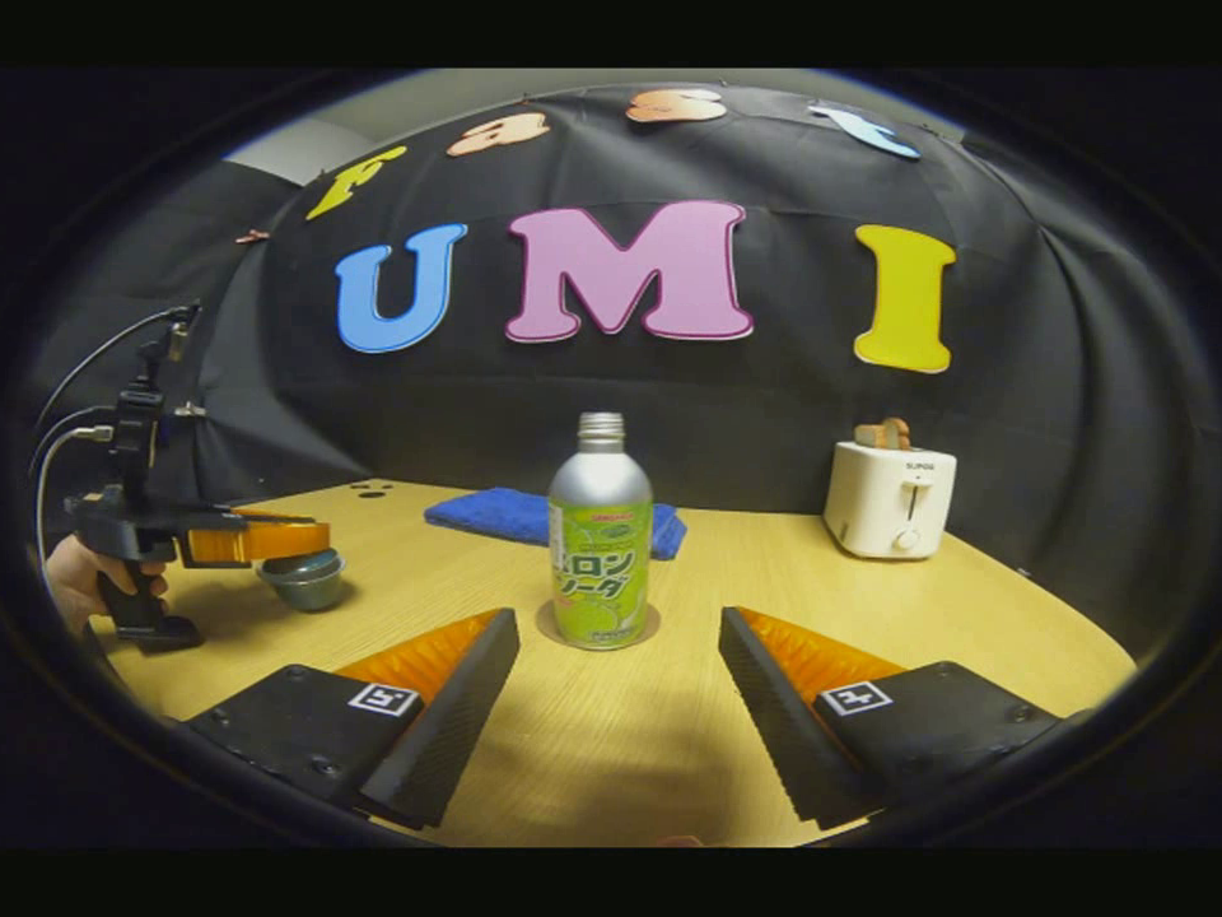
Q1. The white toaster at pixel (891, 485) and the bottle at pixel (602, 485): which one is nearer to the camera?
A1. Closer: the bottle

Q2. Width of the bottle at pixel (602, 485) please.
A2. 6.1 centimeters

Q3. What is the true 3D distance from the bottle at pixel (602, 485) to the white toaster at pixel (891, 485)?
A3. My estimate is 34.3 centimeters.

